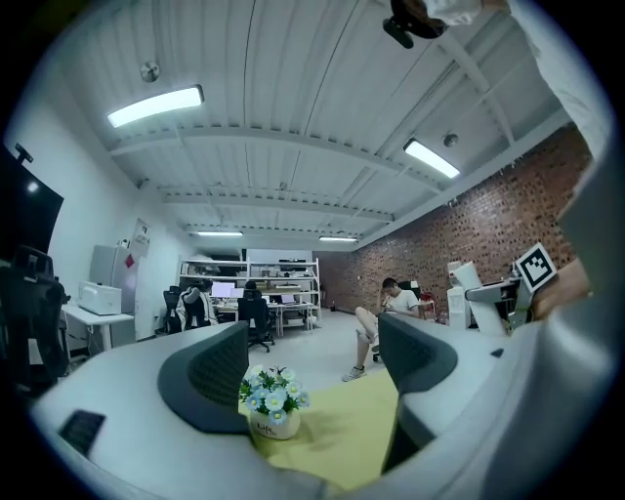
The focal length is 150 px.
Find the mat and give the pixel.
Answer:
(343,430)

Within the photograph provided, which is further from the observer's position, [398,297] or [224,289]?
[224,289]

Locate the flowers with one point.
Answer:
(273,395)

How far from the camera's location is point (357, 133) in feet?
5.063

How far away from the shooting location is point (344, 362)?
1.723 metres

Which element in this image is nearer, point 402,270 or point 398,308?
point 398,308

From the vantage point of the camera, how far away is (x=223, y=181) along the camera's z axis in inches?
85.15

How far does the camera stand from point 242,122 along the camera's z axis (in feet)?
4.270

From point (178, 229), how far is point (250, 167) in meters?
2.851

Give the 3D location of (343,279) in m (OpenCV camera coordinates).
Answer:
(1.128, 1.252, 5.568)

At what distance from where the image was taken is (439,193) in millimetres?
2333

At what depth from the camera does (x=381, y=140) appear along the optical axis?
161.0cm

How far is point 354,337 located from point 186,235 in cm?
501.1

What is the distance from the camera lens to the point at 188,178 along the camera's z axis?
1.921 metres

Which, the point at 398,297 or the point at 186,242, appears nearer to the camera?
the point at 398,297

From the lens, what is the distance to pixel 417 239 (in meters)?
2.864

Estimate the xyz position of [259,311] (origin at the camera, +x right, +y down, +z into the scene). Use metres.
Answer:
(-0.899, 1.045, 2.229)

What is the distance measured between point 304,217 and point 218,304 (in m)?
2.739

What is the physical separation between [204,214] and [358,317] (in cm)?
380.2
